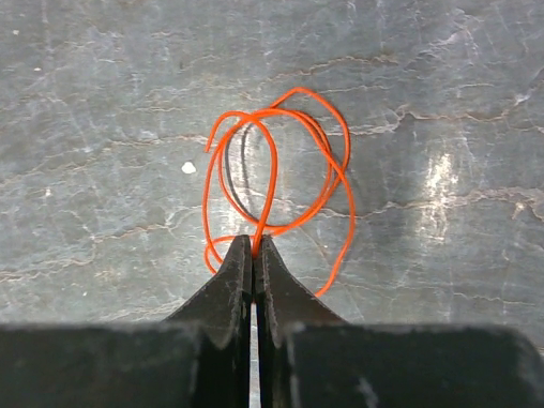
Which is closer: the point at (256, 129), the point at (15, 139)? point at (256, 129)
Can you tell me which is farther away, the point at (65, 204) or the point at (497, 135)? point at (65, 204)
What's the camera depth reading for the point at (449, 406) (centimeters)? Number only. 3.1
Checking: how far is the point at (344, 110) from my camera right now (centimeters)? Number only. 19.5
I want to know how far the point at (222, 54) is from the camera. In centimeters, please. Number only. 20.6
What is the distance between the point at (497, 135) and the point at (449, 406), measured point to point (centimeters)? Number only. 17.5
